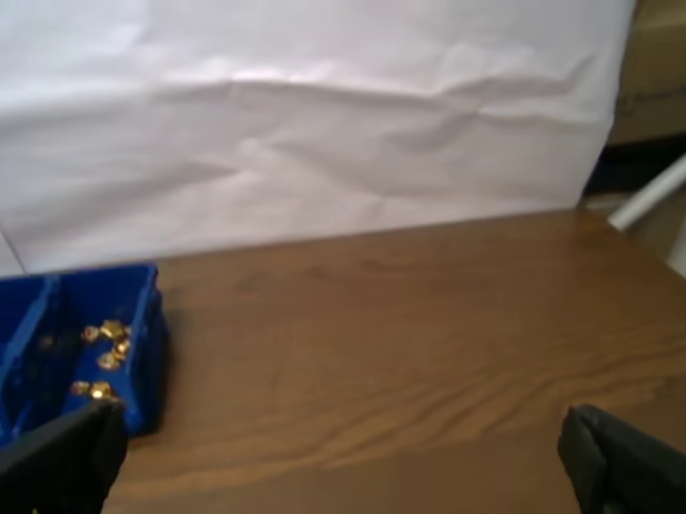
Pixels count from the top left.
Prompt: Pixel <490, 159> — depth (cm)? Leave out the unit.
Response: 66.0

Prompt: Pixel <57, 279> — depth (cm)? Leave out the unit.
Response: 46.5

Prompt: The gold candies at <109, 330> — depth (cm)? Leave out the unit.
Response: 49.9

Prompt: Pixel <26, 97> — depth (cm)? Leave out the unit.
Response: 49.4

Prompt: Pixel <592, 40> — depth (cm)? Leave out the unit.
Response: 58.2

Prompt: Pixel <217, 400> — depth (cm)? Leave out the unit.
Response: 44.0

